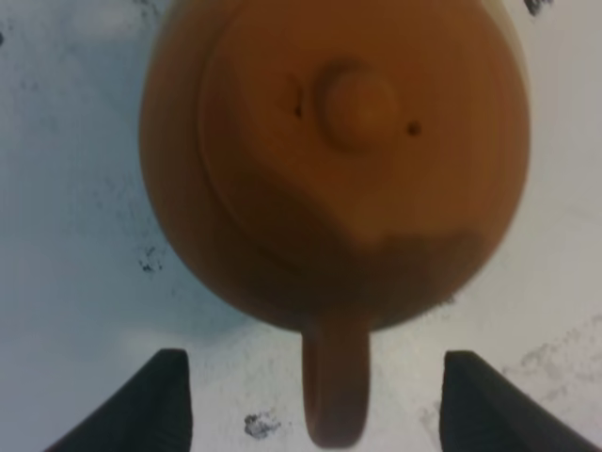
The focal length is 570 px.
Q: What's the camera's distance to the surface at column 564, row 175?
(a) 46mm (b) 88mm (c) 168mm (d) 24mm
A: (c) 168mm
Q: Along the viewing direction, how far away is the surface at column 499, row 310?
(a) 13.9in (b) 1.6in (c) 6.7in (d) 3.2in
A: (c) 6.7in
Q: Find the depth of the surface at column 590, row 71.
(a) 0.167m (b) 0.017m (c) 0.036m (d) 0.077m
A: (a) 0.167m
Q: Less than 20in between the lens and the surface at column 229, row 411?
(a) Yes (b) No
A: (a) Yes
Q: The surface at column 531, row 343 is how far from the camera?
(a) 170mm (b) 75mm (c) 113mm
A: (a) 170mm
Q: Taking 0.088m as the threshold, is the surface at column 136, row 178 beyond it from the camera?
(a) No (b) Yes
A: (b) Yes
